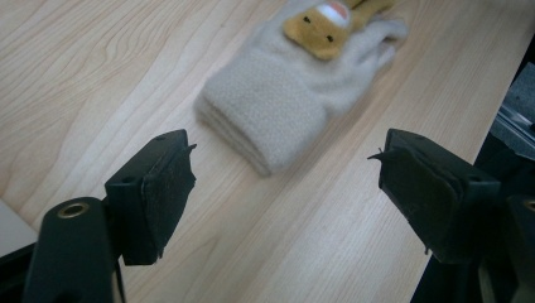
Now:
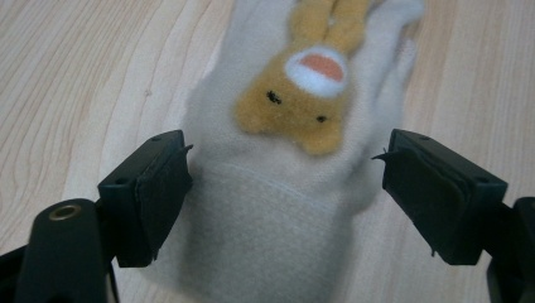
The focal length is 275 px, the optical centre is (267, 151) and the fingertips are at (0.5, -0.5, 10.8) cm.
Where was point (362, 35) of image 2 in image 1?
[363, 27]
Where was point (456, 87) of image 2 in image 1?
[414, 86]
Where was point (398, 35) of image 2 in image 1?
[384, 36]
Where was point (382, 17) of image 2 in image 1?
[379, 25]
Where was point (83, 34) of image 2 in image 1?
out of view
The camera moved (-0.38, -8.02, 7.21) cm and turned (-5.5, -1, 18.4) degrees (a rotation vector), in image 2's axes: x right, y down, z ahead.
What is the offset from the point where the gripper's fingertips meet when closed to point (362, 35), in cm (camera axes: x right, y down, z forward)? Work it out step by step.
Same point in image 1: (363, 27)
Lens distortion: small
With the camera's turn undone = (363, 27) rotated by (5.5, 1, -18.4) degrees = (323, -34)
Disparity in y = -34 − 35 = -69 px
Pixels from centre = -34 − 151 = -185 px
Depth = (focal length × move down − pixels from centre × move ahead) / disparity = (275 × (-8.02) − (-185) × 7.21) / (-69) = (-2205.5 − (-1333.85)) / (-69) = -871.65 / (-69) = 12.6 cm
Right of the camera = (x − centre x) × depth / focal length = (362 − 267) × 12.6 / 275 = 4.4 cm
Down from the camera = (y − centre y) × depth / focal length = (35 − 151) × 12.6 / 275 = -5.3 cm
Offset = (right, down, depth) − fingertips = (4.4, -5.3, 12.6) − (0.5, -0.5, 10.8) = (3.9, -4.8, 1.8) cm
If I closed now, would that point be between the fingertips? no
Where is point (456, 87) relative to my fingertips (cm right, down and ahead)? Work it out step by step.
Same point in image 1: (414, 86)
Lens distortion: small
With the camera's turn undone = (414, 86) rotated by (5.5, 1, -18.4) degrees = (392, 11)
Disparity in y = 11 − 87 = -76 px
Pixels from centre = 11 − 151 = -140 px
Depth = (focal length × move down − pixels from centre × move ahead) / disparity = (275 × (-8.02) − (-140) × 7.21) / (-76) = (-2205.5 − (-1009.4)) / (-76) = -1196.1 / (-76) = 15.7 cm
Right of the camera = (x − centre x) × depth / focal length = (456 − 267) × 15.7 / 275 = 10.8 cm
Down from the camera = (y − centre y) × depth / focal length = (87 − 151) × 15.7 / 275 = -3.7 cm
Offset = (right, down, depth) − fingertips = (10.8, -3.7, 15.7) − (0.5, -0.5, 10.8) = (10.3, -3.2, 4.9) cm
If I closed now, would that point be between the fingertips? no
